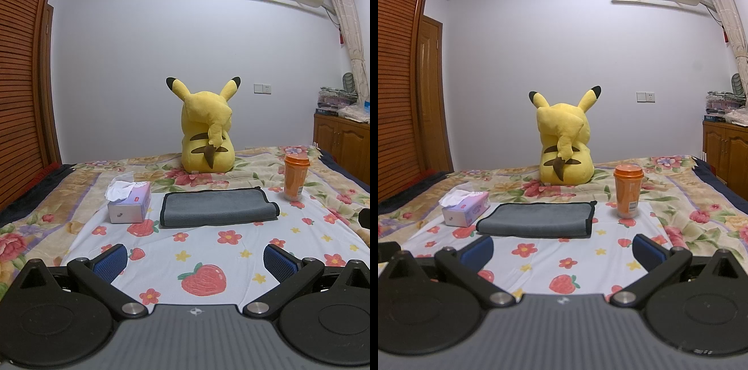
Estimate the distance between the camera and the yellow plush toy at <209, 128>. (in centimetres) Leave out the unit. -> 84.2
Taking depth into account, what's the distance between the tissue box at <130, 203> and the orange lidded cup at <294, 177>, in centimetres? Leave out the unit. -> 46.1
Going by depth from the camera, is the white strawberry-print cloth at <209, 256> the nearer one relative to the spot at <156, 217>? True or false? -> True.
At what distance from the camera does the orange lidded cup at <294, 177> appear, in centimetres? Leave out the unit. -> 56.2
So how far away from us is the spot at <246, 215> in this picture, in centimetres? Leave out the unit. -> 49.9
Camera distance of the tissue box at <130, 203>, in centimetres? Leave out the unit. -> 50.7
